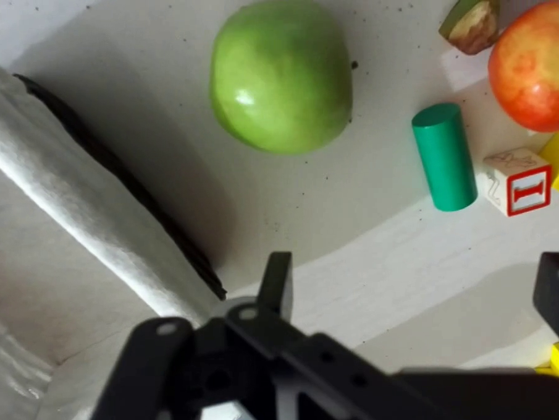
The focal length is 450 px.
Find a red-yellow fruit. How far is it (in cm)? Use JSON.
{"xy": [558, 62], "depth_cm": 21.4}
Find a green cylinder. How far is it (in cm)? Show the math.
Location: (446, 157)
Endpoints: (433, 105), (456, 210)
Size in pixels = √((456 − 433)² + (210 − 105)²) = 107 px
True size ≈ 6.6 cm
Distance from the camera = focal length × true size / size in pixels = 450 × 6.6 / 107 = 27.8 cm
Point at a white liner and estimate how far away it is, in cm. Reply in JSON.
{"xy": [70, 192], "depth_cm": 17.7}
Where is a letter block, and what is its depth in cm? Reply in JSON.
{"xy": [517, 182], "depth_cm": 27.9}
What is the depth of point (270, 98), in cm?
19.7
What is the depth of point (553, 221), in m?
0.334
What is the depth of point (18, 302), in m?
0.291
